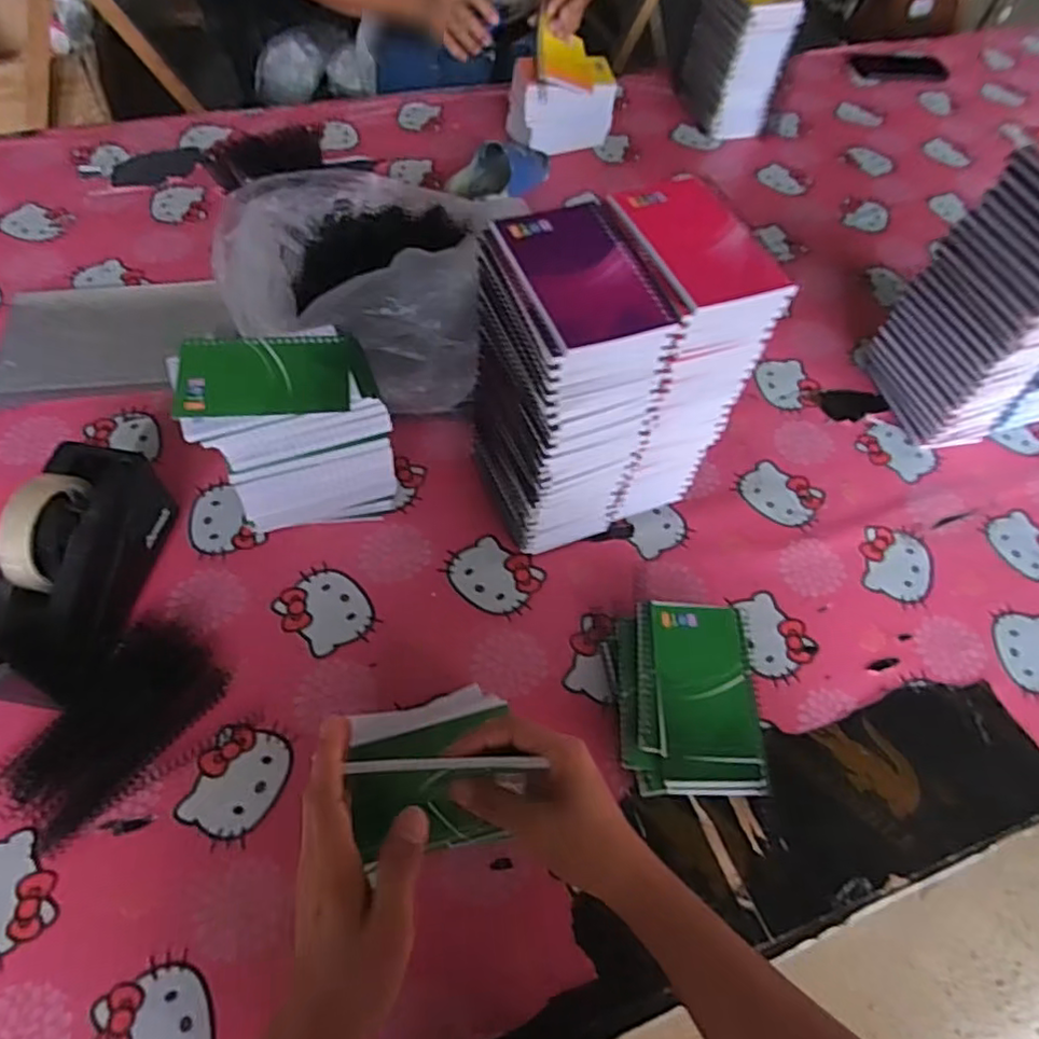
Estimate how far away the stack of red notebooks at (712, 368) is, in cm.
60.1
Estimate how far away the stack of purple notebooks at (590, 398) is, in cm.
58.3
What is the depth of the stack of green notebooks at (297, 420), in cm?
60.7
